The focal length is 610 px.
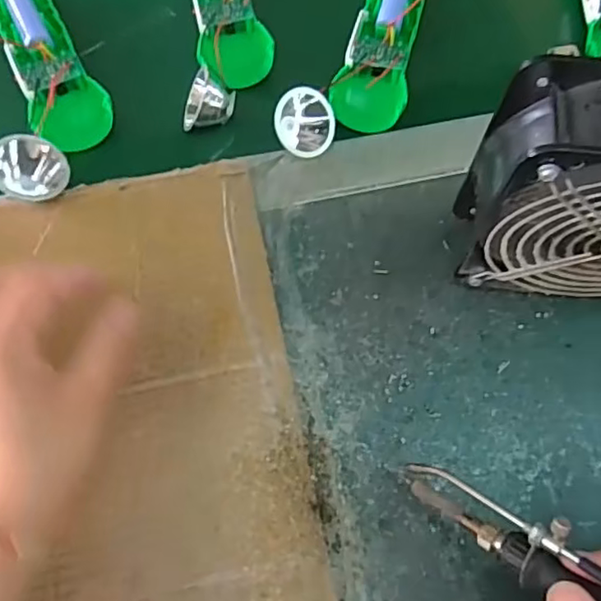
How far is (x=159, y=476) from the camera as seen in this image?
33.9cm

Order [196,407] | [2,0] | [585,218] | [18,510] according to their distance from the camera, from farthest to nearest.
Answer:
[2,0]
[196,407]
[585,218]
[18,510]

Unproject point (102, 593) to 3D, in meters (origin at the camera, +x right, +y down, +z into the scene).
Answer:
(-0.101, 0.149, 0.318)

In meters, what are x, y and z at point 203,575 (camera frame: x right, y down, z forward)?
(-0.050, 0.144, 0.323)

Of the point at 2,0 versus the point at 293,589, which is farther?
the point at 2,0

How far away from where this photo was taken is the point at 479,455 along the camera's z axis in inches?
13.60

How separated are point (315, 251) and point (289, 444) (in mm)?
119

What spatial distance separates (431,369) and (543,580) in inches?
5.09

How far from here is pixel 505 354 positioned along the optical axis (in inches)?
14.28

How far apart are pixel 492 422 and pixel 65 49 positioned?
0.367 metres

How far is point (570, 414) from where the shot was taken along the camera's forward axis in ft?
1.151

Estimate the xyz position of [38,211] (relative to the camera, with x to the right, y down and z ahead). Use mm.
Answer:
(-163, -55, 389)

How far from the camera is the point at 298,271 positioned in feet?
1.239

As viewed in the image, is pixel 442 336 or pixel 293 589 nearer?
pixel 293 589

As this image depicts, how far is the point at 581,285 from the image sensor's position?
1.146 ft

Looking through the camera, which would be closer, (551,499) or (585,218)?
(585,218)

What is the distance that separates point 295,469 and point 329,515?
30 mm

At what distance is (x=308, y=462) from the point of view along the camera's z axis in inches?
13.45

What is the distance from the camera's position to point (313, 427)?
0.349 metres

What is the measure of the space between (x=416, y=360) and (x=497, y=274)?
2.75 inches

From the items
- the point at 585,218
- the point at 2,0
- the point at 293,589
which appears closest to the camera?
the point at 585,218

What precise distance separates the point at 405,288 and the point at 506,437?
4.19 inches

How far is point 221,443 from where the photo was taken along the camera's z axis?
346mm
